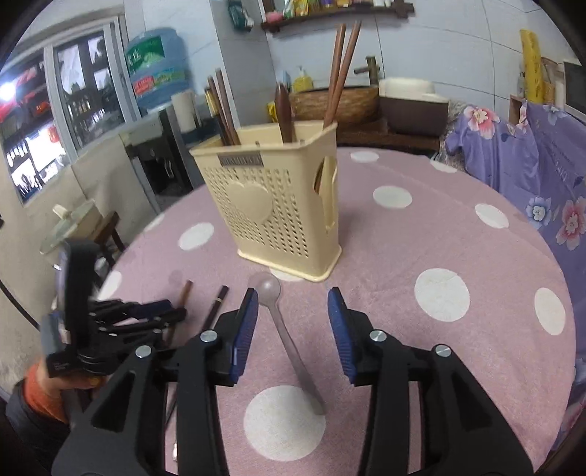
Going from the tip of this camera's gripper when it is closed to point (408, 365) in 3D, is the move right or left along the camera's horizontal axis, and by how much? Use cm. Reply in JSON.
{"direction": "right", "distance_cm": 4.1}

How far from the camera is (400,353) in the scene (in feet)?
0.215

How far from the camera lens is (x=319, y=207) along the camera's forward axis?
194mm

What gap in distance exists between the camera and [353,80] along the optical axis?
2.963 feet

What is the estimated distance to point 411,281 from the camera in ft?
0.725

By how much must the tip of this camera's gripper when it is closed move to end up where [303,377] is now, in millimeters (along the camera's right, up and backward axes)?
(8, -86, -39)

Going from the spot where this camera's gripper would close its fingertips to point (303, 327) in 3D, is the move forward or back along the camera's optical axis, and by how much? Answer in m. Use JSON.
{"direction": "forward", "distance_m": 0.079}

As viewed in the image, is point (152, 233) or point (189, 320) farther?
point (152, 233)

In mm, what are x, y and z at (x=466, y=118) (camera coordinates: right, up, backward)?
(554, 376, -482)

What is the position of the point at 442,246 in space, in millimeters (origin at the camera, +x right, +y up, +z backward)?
(195, -13, -247)

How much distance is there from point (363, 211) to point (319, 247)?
14.5cm

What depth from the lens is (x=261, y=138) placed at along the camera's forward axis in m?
0.239

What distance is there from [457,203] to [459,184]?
0.079 metres

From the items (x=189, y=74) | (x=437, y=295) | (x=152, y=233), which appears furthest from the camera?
(x=189, y=74)

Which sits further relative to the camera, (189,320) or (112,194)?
(112,194)

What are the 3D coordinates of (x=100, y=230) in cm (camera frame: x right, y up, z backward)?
(-54.6, 1.6, -46.8)

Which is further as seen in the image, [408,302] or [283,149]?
[408,302]

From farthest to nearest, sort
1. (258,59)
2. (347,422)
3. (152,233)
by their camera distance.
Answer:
1. (258,59)
2. (152,233)
3. (347,422)

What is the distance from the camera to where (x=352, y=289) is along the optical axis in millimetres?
232

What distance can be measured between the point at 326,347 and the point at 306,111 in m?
0.792

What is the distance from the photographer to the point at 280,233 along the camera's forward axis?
0.230 metres

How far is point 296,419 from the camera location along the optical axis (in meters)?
0.139

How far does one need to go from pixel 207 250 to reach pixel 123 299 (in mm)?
171

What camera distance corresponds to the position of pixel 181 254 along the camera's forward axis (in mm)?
339

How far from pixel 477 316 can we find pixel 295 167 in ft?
0.760

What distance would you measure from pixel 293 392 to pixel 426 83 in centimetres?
77.7

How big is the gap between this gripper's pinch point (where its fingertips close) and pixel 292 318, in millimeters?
102
